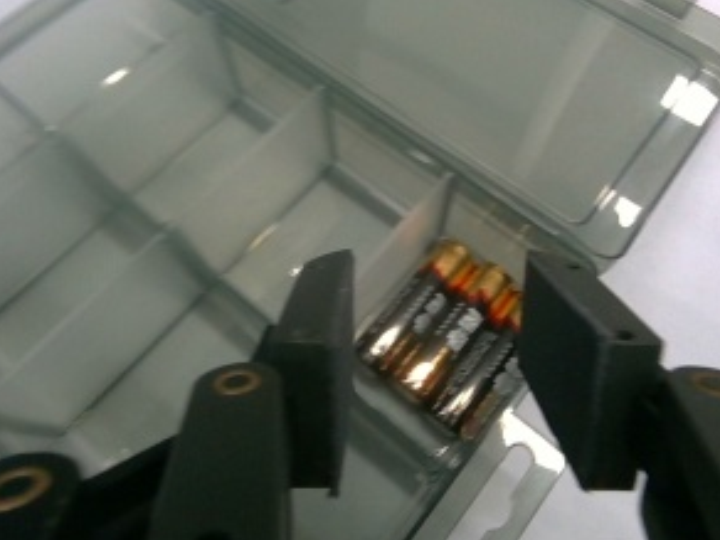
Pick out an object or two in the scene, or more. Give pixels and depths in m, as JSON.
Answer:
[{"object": "box", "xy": [114, 163], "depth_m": 0.184}]

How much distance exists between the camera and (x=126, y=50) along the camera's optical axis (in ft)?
0.71

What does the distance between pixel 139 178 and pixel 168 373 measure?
72 millimetres

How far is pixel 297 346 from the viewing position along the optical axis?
0.07 m

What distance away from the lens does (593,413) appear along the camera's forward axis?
72 mm

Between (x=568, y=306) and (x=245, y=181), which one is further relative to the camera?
(x=245, y=181)

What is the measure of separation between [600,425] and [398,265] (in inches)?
3.81

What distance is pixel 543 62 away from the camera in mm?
212

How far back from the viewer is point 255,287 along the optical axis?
183mm

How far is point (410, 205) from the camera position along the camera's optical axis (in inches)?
7.59

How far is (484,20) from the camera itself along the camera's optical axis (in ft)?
0.72

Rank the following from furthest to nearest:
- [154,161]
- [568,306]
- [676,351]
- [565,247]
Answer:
[154,161]
[676,351]
[565,247]
[568,306]

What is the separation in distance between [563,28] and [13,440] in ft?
0.79

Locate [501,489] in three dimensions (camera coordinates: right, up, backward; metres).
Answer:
(0.034, -0.053, -0.127)

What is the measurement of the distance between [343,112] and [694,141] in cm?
13.5

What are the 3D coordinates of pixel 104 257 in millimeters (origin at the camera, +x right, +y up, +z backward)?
(-88, 4, -191)

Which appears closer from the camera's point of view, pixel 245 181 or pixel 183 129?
pixel 245 181

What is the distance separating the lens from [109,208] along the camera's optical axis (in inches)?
7.66
